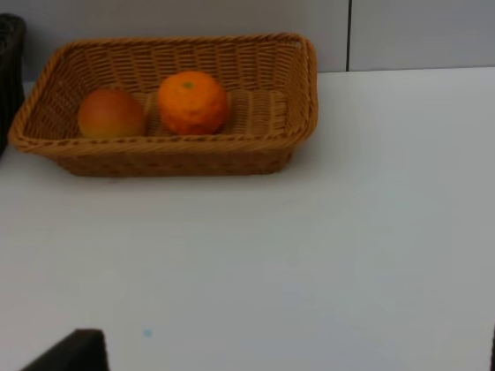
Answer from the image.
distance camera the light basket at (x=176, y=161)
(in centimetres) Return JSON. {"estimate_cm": 53.4}
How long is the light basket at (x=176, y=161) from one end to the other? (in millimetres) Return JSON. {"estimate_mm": 305}
